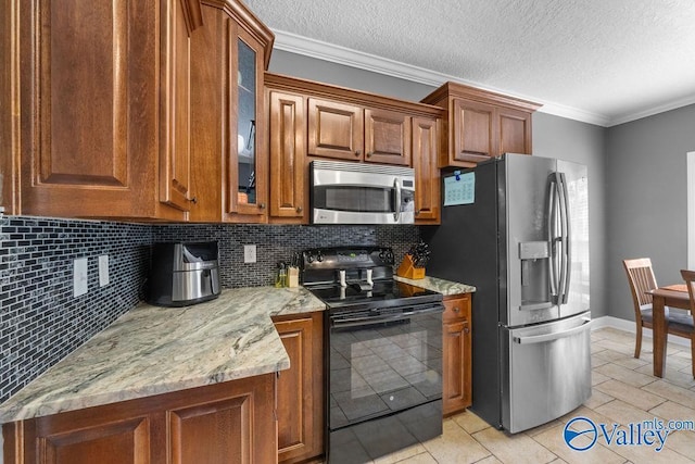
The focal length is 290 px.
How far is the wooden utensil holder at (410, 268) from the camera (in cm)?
243.0
